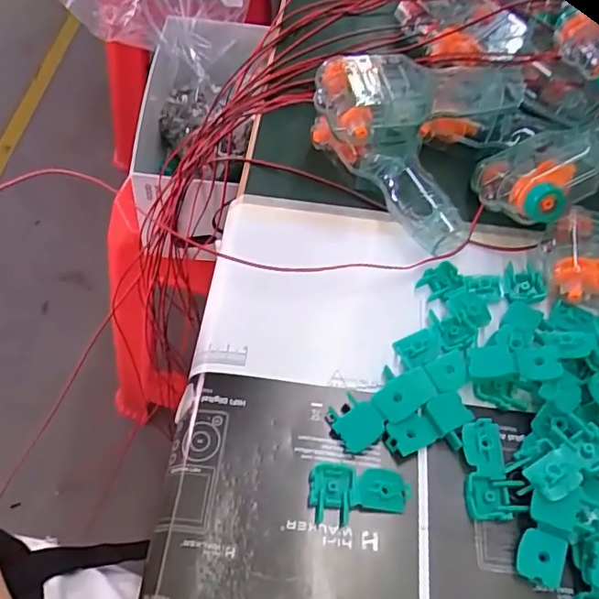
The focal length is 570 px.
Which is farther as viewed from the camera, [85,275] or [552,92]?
[85,275]

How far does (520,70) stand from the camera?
35.7cm

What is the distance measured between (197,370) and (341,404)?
7.4 cm

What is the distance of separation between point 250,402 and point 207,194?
29.7 cm

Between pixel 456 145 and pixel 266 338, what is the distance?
0.599 feet

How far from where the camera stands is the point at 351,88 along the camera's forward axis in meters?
0.33

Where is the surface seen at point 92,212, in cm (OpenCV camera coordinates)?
(-41.5, -17.5, 113.1)

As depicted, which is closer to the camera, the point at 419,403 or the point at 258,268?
the point at 419,403

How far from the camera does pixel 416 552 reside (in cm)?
24.3

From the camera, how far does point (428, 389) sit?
274 mm

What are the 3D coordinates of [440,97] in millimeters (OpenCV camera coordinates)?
(85, -122, 343)

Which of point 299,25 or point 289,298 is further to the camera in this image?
point 299,25

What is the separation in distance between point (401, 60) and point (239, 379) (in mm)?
213

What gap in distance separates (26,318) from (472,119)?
1.00 meters

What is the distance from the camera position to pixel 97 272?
3.837 feet

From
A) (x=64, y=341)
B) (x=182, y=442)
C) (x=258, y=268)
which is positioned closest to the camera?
(x=182, y=442)

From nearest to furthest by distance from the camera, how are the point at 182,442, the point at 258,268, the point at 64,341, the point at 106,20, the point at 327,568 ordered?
1. the point at 327,568
2. the point at 182,442
3. the point at 258,268
4. the point at 106,20
5. the point at 64,341

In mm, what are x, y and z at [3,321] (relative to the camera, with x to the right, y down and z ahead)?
(-580, 42, 1106)

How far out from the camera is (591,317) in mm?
306

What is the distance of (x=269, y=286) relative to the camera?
0.31 m

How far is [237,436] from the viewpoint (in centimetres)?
26.6

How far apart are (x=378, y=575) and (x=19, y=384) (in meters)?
1.04

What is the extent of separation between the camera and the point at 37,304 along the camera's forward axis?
110.9cm
